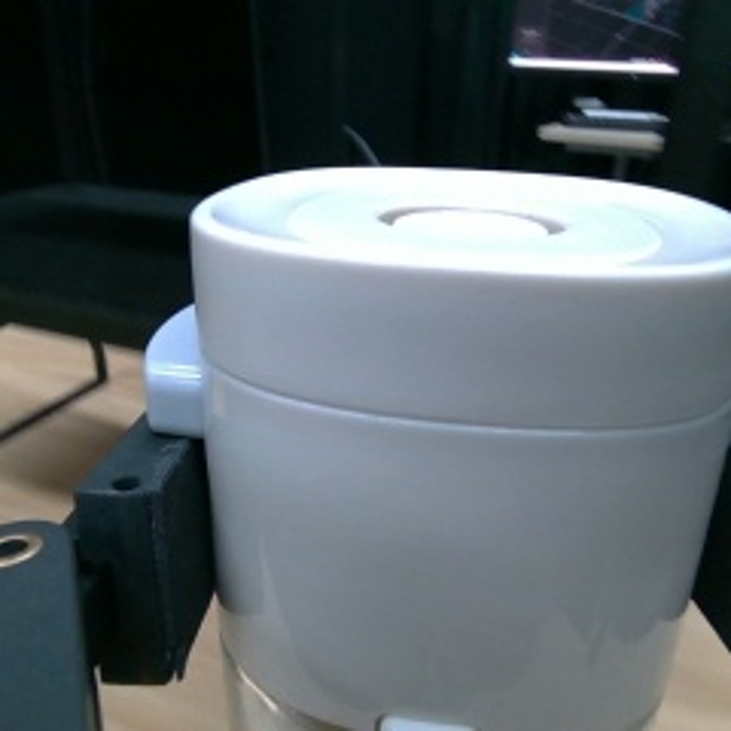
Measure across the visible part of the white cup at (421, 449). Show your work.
Actual size ≈ 5.6 cm
Edges: (205, 449), (726, 449)
Size in the image = 726 − 205 = 521 px
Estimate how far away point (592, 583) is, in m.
0.065
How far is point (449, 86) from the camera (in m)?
1.755
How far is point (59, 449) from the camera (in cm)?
48.0
